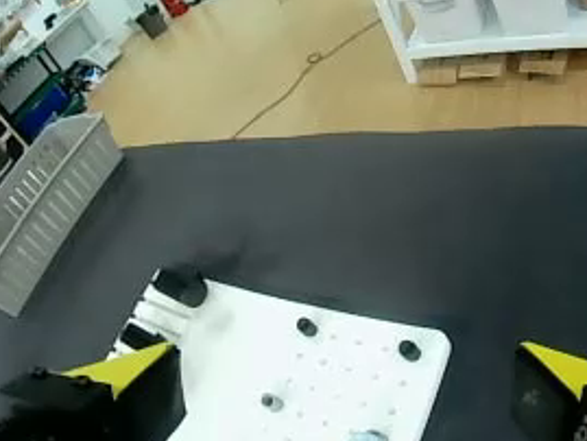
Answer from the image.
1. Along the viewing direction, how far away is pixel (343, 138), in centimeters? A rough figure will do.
Close to 46 centimeters.
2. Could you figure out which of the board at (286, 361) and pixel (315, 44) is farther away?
Pixel (315, 44) is deeper.
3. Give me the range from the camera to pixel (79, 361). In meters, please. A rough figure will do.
That's 0.44 meters.
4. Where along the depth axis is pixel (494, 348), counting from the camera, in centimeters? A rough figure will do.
26 centimeters, roughly.
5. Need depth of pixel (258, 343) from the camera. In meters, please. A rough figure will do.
Depth: 0.34 meters.
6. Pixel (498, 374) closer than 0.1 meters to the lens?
No
